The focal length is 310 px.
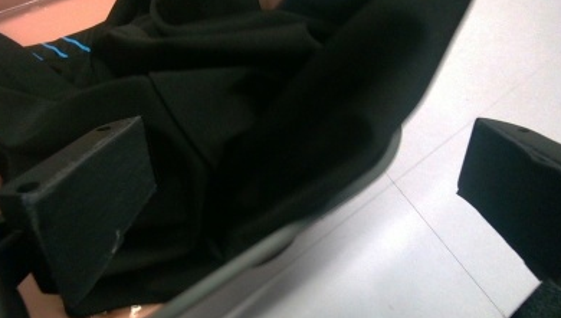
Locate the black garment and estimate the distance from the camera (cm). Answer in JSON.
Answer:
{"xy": [253, 114], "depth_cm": 11.1}

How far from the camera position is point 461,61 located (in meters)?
0.260

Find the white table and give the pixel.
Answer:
(440, 76)

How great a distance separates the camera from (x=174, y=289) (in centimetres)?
14.9

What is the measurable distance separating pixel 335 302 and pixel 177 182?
13.5 cm

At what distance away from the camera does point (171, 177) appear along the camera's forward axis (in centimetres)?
9.9

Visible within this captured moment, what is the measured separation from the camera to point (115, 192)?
0.241 ft

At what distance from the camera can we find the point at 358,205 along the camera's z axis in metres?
0.210

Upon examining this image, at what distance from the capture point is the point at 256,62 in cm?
10.7

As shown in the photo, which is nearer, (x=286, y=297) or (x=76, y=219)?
(x=76, y=219)

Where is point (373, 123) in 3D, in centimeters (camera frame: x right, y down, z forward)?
(2.5, -1.0, 8.4)

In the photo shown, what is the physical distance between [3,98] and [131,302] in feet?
0.379

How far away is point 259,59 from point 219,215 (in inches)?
2.42

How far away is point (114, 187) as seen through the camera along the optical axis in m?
0.073

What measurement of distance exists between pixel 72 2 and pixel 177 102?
21.5 centimetres

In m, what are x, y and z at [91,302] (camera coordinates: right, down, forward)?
(-0.094, 0.072, 0.156)

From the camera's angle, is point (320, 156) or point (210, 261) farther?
point (210, 261)

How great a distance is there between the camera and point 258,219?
4.59 inches
